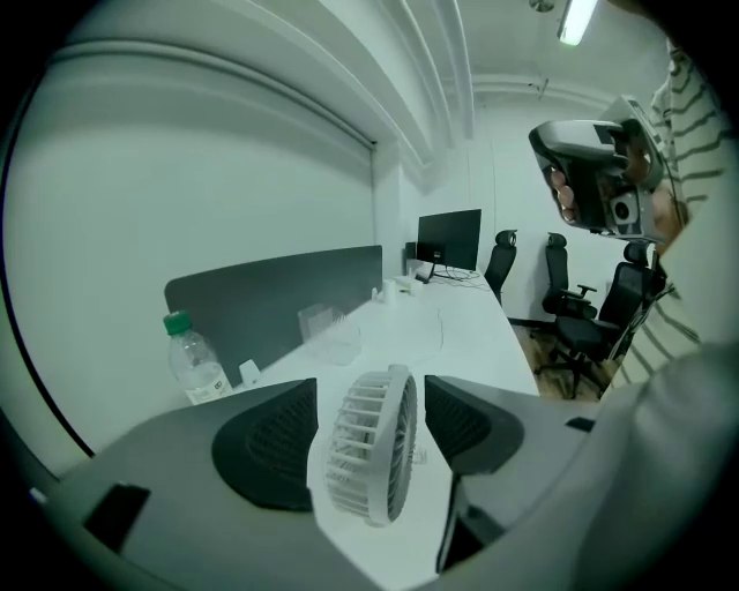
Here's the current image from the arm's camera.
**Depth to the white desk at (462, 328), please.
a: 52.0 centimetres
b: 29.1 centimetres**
a

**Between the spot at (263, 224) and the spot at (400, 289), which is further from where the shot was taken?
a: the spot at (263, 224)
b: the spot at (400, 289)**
b

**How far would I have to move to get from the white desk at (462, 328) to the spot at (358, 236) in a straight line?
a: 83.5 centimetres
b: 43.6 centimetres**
a

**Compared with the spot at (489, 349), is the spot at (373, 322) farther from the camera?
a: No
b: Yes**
b

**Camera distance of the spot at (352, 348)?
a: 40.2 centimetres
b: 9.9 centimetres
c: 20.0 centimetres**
a

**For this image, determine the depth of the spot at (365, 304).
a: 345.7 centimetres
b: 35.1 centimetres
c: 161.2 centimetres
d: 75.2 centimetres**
d

